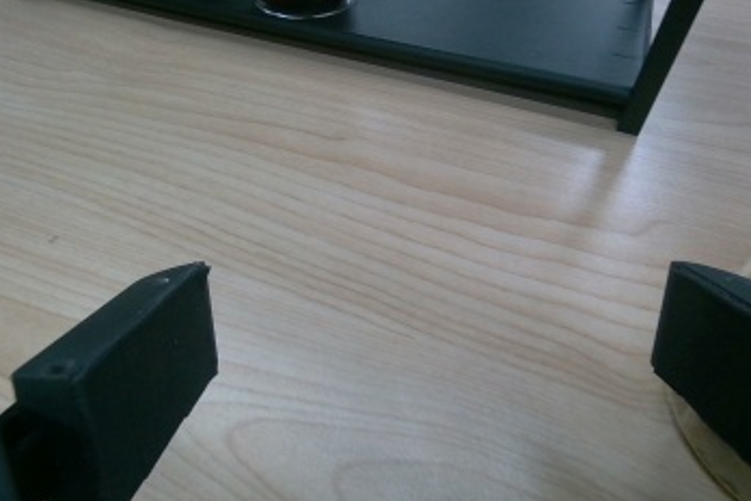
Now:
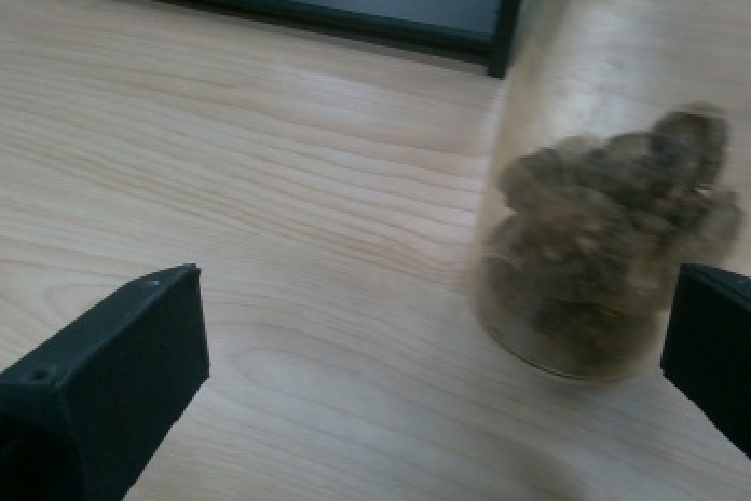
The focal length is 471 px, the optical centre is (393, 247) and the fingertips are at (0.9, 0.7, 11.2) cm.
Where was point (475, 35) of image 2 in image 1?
[608, 87]
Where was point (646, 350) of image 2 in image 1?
out of view
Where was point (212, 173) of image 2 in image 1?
[340, 252]
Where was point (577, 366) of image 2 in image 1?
out of view
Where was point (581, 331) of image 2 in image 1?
out of view
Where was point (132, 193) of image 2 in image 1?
[254, 276]
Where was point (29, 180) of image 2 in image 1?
[136, 256]
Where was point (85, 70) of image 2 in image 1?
[178, 116]
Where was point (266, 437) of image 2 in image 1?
out of view
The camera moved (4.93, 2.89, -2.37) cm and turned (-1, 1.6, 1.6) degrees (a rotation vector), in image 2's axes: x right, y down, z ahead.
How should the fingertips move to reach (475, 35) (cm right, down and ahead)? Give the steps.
Match in image 1: (608, 87)
Lens distortion: small
Corrected for the turn = (608, 87) rotated by (1, -1.6, -1.6) degrees = (589, 74)
Parallax in x = 589 - 475 = 114 px
Pixels from centre = 589 - 393 = 196 px
Depth = (focal length * move right - pixels from centre * move ahead) / parallax = (471 * 4.93 - 196 * (-2.37)) / 114 = (2322.03 - (-464.52)) / 114 = 2786.55 / 114 = 24.4 cm
Right of the camera = (x - centre x) * depth / focal length = (475 - 393) * 24.4 / 471 = 4.2 cm
Down from the camera = (y - centre y) * depth / focal length = (35 - 247) * 24.4 / 471 = -11.0 cm
From the fingertips = (right, down, depth) - fingertips = (4.2, -11.0, 24.4) - (0.9, 0.7, 11.2) = (3.3, -11.7, 13.2) cm
Between the fingers? no
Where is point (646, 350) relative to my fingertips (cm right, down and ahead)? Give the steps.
Match in image 1: out of view, so can't triangulate
Depth ≈ 12.5 cm
Right of the camera = (x - centre x) * depth / focal length = (646 - 393) * 12.5 / 471 = 6.7 cm
Down from the camera = (y - centre y) * depth / focal length = (350 - 247) * 12.5 / 471 = 2.7 cm
From the fingertips = (right, down, depth) - fingertips = (6.7, 2.7, 12.5) - (0.9, 0.7, 11.2) = (5.8, 2.0, 1.3) cm
Between the fingers? no
